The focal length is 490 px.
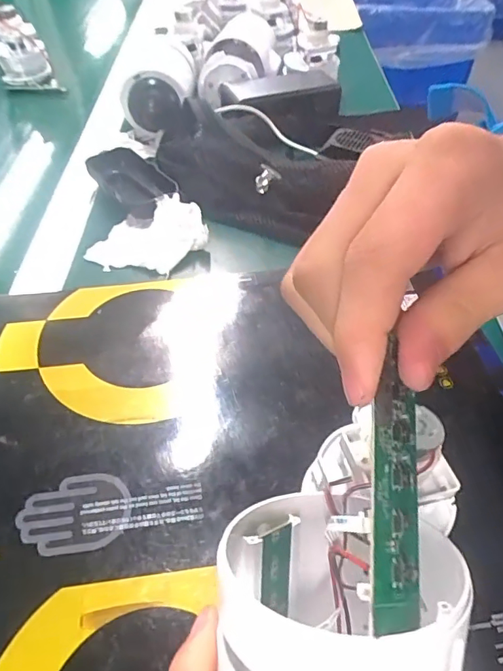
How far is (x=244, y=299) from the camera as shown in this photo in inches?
15.20

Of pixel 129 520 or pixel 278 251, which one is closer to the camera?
pixel 129 520

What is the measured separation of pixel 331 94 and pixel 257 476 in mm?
462

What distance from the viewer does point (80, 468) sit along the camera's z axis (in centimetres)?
28.6

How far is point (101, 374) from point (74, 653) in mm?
163

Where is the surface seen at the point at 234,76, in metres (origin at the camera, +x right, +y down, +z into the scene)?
(-0.020, -0.293, 0.553)

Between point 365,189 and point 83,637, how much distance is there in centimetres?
23.3

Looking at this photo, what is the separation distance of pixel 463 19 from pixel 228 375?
1666 mm

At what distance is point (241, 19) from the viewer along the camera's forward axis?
63.2 centimetres

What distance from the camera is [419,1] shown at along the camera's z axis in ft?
5.753

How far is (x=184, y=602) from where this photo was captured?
0.788 ft

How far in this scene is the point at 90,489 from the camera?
10.95 inches

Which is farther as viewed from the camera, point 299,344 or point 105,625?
point 299,344

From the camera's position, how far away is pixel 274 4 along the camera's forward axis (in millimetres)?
684

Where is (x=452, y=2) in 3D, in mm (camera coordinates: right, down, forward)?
(726, -1200, 1757)

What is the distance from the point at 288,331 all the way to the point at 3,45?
52.3 cm

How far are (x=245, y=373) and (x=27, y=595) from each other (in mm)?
177

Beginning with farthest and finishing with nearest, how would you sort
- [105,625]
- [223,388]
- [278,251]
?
[278,251] > [223,388] > [105,625]

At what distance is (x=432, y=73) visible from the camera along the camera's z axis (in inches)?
60.77

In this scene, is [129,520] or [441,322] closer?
[441,322]

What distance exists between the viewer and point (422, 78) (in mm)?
1553

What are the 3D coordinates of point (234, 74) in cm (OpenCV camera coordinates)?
(-2.0, -29.6, 55.3)

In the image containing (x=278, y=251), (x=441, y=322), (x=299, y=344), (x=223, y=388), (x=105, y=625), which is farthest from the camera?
(x=278, y=251)
